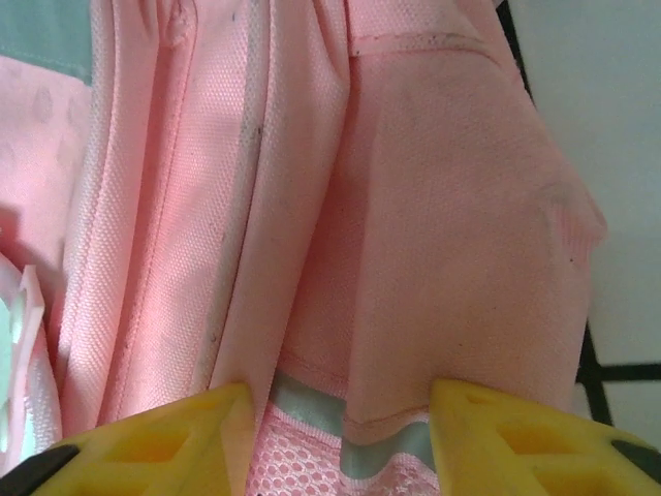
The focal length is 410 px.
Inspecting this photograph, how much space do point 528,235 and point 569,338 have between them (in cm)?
2.3

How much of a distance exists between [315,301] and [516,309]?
0.043 metres

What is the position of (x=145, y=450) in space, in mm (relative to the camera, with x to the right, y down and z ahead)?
(-32, 34, 70)

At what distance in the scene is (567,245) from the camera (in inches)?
3.22

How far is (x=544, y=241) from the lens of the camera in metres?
0.082

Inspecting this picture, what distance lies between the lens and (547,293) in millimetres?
82

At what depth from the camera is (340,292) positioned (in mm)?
92

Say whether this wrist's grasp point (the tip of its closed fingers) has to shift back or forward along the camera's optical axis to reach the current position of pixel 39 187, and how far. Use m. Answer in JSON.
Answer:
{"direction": "forward", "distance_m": 0.034}

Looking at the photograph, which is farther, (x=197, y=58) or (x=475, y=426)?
(x=197, y=58)

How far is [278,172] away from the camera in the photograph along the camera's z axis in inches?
3.32

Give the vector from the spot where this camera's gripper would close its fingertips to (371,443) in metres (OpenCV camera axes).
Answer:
(0.007, 0.007, -0.005)

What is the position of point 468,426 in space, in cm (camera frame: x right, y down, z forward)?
(2.3, 2.9, 6.9)

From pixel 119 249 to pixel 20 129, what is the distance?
6.5cm

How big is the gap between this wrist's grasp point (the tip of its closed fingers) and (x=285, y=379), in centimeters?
1.4

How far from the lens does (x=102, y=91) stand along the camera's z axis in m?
0.097

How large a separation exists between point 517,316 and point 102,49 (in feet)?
0.368

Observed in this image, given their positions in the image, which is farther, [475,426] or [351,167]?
[351,167]

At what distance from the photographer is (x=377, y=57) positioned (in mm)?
86

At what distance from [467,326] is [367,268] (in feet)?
0.081

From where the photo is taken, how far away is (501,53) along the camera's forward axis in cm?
8.5

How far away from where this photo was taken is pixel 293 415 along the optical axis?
9.4cm

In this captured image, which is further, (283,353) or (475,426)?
(283,353)

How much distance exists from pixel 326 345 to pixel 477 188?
1.86 inches

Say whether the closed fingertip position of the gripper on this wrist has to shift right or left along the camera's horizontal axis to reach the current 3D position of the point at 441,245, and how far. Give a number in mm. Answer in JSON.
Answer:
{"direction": "right", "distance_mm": 21}

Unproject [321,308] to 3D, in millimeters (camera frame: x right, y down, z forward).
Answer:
(-2, 13, 94)
